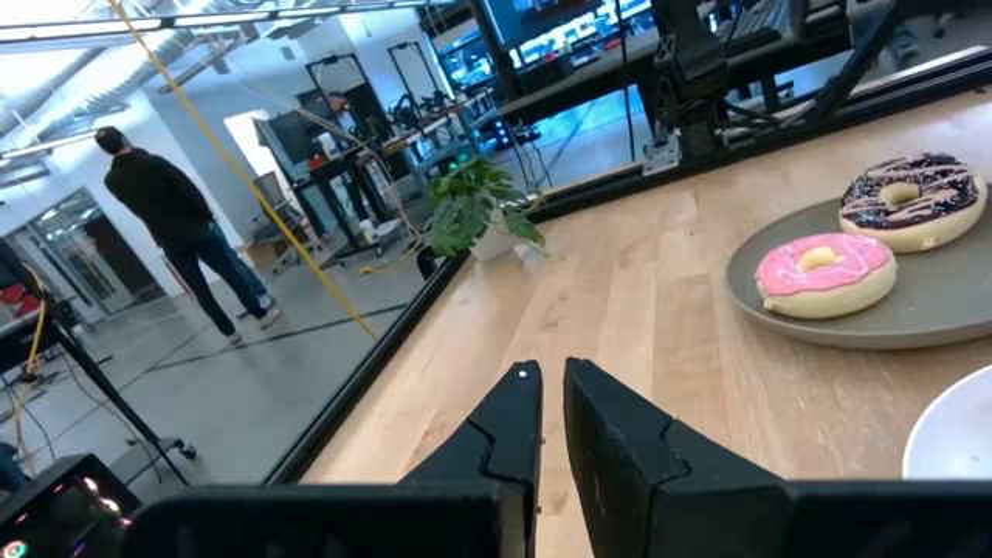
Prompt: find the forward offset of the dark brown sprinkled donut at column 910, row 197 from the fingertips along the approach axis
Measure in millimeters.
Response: 269 mm.

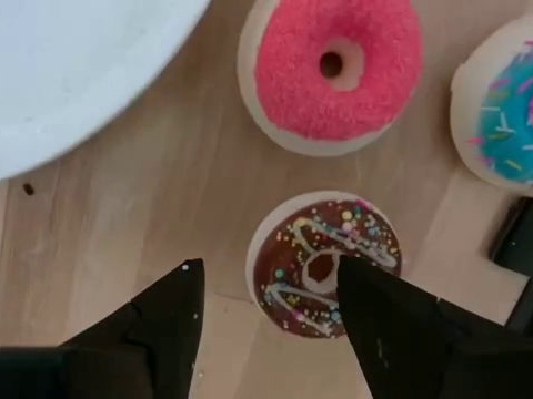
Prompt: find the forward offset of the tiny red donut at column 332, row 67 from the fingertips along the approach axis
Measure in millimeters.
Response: 10 mm.

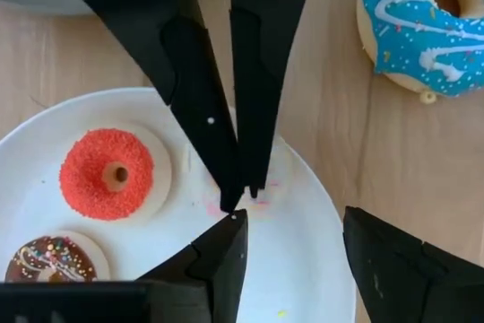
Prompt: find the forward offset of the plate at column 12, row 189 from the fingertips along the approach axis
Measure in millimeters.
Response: 34 mm.

